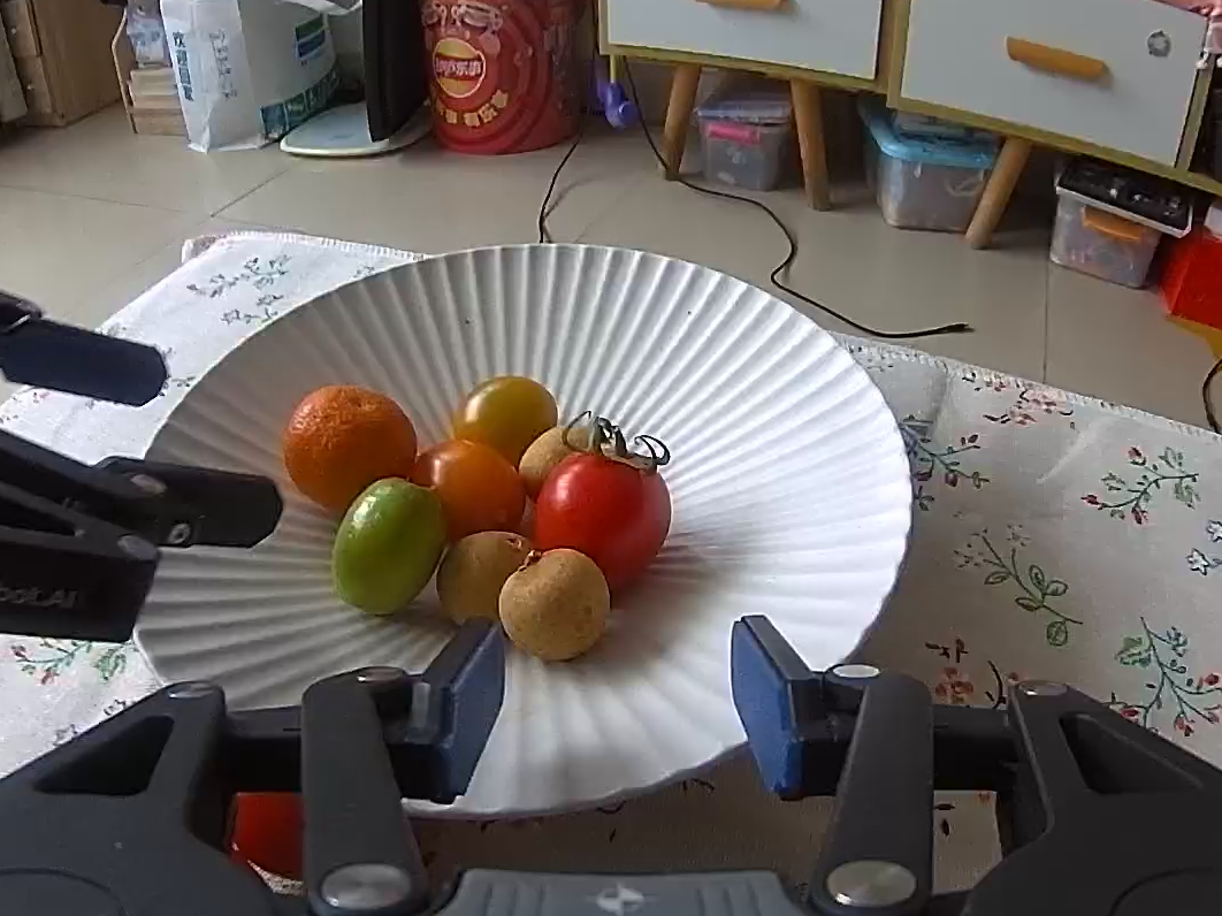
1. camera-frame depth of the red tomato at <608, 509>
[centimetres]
Roughly 20.2 centimetres.
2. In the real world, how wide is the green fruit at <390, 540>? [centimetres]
Around 2.5 centimetres across.
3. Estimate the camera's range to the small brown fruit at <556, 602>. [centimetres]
About 18.3 centimetres from the camera.
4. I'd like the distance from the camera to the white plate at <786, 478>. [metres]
Roughly 0.225 metres.
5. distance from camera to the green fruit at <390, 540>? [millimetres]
Roughly 197 millimetres.
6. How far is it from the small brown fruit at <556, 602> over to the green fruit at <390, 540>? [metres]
About 0.044 metres, straight-line.
